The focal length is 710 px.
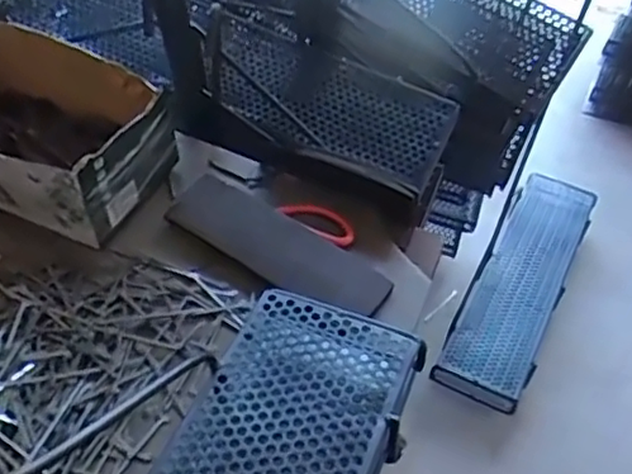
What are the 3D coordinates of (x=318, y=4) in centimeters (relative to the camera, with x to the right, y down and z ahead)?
(0.3, -31.8, 97.0)

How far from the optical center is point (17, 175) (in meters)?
0.71

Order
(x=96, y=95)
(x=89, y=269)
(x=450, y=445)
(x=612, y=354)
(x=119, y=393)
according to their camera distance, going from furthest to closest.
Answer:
(x=612, y=354) > (x=450, y=445) > (x=96, y=95) > (x=89, y=269) > (x=119, y=393)

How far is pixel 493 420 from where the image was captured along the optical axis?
1.23 meters

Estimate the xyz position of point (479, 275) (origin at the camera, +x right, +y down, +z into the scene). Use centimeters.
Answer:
(32.8, 7.8, 144.8)

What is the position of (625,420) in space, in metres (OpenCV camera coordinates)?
(0.539, 0.320, 1.270)

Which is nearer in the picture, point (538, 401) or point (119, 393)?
point (119, 393)

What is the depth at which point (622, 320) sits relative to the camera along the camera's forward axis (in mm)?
1384

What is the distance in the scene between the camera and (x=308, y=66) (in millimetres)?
954

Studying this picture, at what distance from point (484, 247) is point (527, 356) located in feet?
0.80

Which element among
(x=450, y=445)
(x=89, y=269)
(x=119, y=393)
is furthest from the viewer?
(x=450, y=445)

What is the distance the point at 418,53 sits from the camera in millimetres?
957

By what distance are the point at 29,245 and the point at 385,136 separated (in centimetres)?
44.9

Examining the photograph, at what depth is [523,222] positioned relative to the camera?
1.51 metres

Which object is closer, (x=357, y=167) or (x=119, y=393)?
(x=119, y=393)

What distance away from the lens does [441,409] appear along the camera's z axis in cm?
123.5

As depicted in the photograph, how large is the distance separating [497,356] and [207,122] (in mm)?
692

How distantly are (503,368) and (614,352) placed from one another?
0.785ft

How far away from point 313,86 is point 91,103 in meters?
0.29

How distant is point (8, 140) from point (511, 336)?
35.76 inches

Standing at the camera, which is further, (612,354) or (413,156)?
(612,354)

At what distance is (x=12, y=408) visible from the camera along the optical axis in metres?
0.60

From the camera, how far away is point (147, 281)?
730 mm
